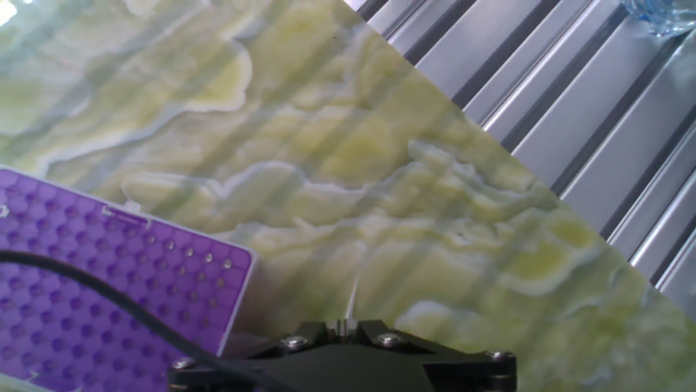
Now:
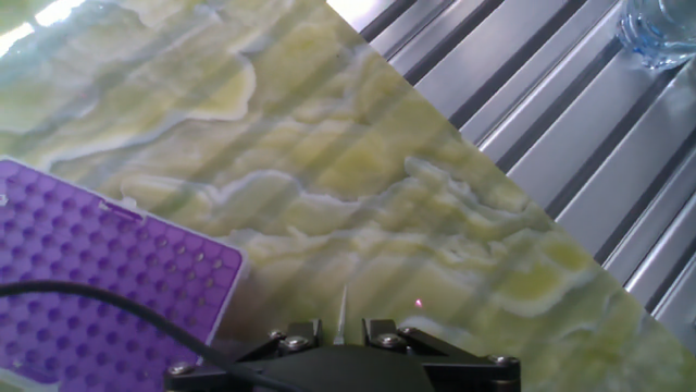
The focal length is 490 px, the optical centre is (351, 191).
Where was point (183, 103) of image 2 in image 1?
[178, 95]
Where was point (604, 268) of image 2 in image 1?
[609, 243]
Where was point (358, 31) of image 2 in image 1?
[355, 9]
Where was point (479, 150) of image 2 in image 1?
[483, 130]
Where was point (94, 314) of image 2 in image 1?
[107, 321]
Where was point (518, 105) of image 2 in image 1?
[521, 80]
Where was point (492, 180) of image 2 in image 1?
[496, 160]
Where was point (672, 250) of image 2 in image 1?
[677, 223]
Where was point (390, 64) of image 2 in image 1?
[390, 44]
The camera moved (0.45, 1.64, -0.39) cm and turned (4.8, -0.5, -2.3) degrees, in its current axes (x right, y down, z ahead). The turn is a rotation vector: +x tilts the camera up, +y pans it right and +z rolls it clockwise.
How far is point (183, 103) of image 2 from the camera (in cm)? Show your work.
In image 1: (178, 95)
Lens distortion: small
With the camera's turn undone = (178, 95) rotated by (-4.8, 0.5, 2.3) degrees = (188, 131)
Shift in y = 131 - 103 = 28 px
Pixels from centre = 131 - 191 = -60 px
Depth = (focal length * move down - pixels from centre * move ahead) / shift = (490 * 1.64 - (-60) * (-0.39)) / 28 = (803.6 - 23.4) / 28 = 780.2 / 28 = 27.9 cm
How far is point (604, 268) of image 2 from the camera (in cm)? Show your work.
In image 1: (609, 243)
Lens distortion: small
With the camera's turn undone = (609, 243) rotated by (-4.8, 0.5, 2.3) degrees = (615, 296)
Shift in y = 296 - 268 = 28 px
Pixels from centre = 296 - 191 = 105 px
Depth = (focal length * move down - pixels from centre * move ahead) / shift = (490 * 1.64 - 105 * (-0.39)) / 28 = (803.6 - (-40.95)) / 28 = 844.55 / 28 = 30.2 cm
